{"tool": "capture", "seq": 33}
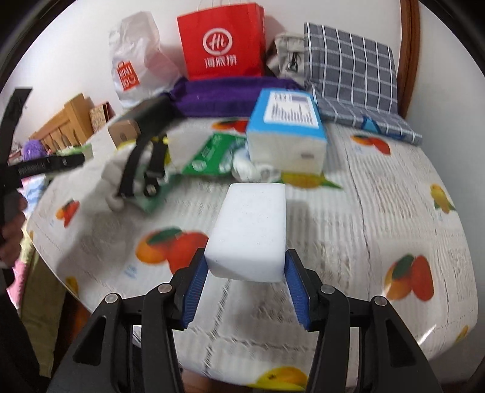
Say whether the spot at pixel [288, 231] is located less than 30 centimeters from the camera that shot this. Yes
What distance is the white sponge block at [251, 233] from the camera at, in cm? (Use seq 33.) The depth is 11.3 centimeters.
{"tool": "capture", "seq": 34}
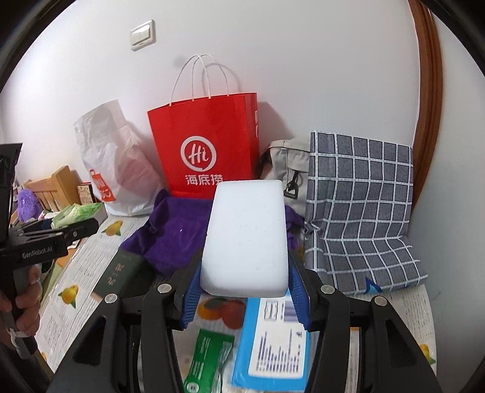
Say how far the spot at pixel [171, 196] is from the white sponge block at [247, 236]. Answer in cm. ~42.6 centimeters
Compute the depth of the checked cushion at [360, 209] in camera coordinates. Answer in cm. It's roughly 32.7 centimeters from the lens.
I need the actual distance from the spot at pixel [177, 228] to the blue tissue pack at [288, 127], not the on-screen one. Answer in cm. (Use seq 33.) About 16.0 centimeters.
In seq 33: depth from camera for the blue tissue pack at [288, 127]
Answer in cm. Roughly 18.7 centimeters.
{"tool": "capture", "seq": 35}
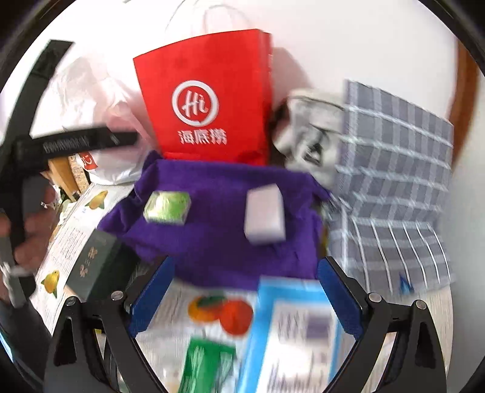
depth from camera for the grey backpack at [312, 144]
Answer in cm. The grey backpack at [312, 144] sits about 29.2 centimeters away.
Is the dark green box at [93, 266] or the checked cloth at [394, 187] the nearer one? The dark green box, I think.
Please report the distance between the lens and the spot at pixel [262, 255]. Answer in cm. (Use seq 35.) Its depth is about 24.9 centimeters.
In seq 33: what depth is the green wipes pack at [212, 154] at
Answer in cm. Roughly 22.7 centimeters.
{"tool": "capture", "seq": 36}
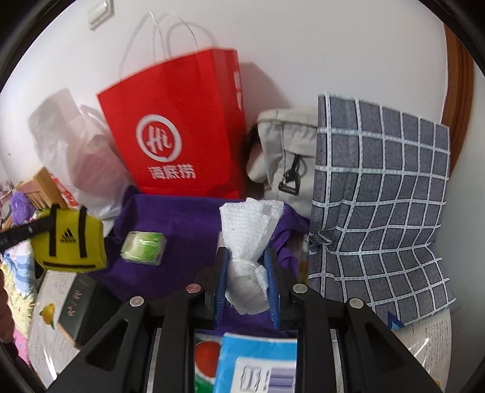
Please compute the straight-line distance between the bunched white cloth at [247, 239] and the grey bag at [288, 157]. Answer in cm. Around 18.3 centimeters, point to point.
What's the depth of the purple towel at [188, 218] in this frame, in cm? Around 33.4 centimeters.
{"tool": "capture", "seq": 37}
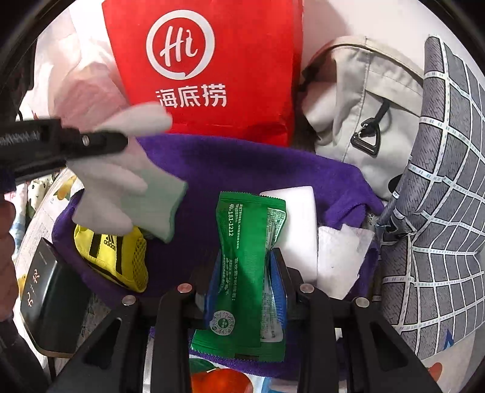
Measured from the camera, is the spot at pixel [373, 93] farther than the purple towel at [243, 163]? No
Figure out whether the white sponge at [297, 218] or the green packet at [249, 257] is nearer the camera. Should be the green packet.
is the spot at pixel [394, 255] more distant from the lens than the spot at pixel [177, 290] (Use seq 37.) Yes
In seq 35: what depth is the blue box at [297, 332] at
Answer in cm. The depth is 13.7 centimeters.
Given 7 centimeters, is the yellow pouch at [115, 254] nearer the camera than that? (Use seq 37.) No
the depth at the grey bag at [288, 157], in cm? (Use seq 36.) Its depth is about 26.5 centimeters.
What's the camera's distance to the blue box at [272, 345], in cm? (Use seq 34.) Roughly 17.7 centimeters.
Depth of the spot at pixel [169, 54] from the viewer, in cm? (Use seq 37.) Somewhere near 13.6 centimeters.
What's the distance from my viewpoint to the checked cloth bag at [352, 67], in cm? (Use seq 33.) About 30.6 centimeters.
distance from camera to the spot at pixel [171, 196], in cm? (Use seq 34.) Roughly 47.9 centimeters from the viewpoint.
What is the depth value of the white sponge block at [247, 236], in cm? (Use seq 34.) The white sponge block at [247, 236] sits about 10.9 centimeters away.
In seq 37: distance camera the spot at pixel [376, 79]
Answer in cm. The camera is 11.6 centimeters from the spot at pixel [376, 79].
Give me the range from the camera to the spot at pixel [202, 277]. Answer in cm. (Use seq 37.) I'd estimate 8.1 centimeters.
